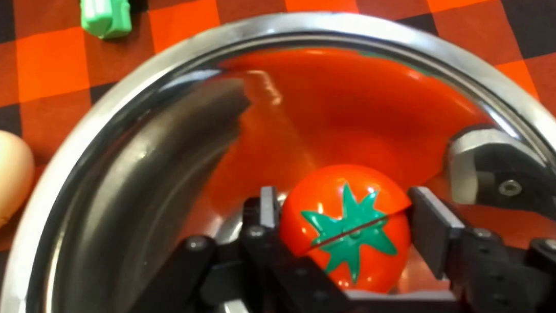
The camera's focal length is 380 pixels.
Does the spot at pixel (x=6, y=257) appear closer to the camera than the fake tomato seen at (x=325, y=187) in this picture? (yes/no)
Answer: no
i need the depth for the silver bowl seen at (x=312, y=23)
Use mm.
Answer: ~138 millimetres
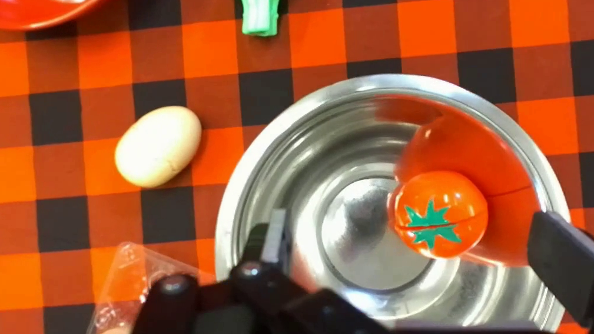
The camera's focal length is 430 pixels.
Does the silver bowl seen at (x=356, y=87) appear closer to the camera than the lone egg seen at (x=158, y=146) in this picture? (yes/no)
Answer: yes
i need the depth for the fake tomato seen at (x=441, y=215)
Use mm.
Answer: ~262 millimetres
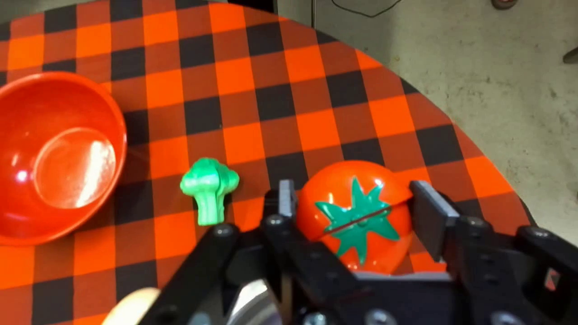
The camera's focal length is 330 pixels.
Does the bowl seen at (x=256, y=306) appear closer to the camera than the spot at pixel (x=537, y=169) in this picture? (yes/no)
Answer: yes
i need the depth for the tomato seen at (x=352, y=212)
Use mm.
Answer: ~151 millimetres
